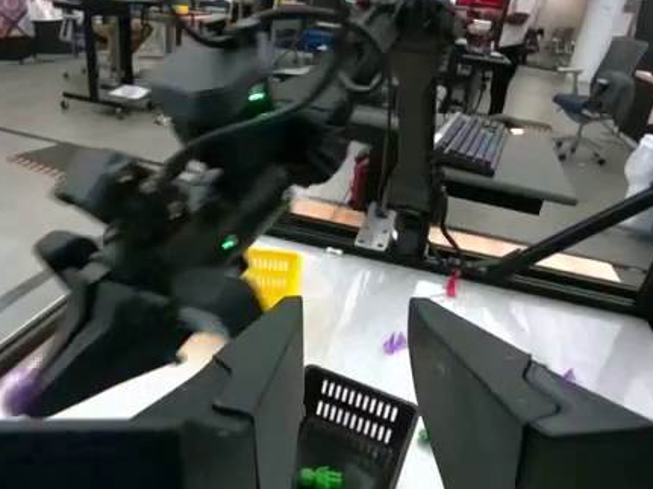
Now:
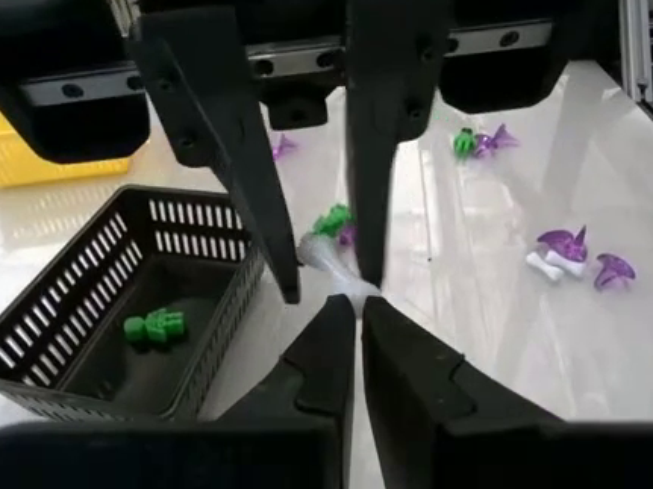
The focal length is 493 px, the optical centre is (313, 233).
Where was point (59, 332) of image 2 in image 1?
hidden
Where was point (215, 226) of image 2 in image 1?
[367, 410]
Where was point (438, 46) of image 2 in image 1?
moved
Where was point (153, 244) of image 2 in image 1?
[315, 408]
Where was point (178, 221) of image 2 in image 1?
[340, 399]
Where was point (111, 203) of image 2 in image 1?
[303, 378]
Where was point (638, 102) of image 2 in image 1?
out of view
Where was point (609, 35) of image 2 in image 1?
out of view
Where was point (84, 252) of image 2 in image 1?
hidden
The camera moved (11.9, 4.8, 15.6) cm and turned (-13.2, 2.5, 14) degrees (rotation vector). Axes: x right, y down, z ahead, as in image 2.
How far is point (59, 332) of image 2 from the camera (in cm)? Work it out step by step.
In image 1: hidden, so can't triangulate
Depth by eye ≈ 27.3 cm
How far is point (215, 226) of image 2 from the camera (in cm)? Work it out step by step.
In image 1: (367, 410)
Lens distortion: small
With the camera's turn undone = (367, 410) rotated by (13.2, -2.5, -14) degrees = (369, 276)
Parallax in x = 369 − 215 = 154 px
Pixels from centre = 369 − 313 = 56 px
Depth = (focal length × move right − pixels from centre × move ahead) / parallax = (493 × 11.9 − 56 × 15.6) / 154 = (5866.7 − 873.6) / 154 = 4993.1 / 154 = 32.4 cm
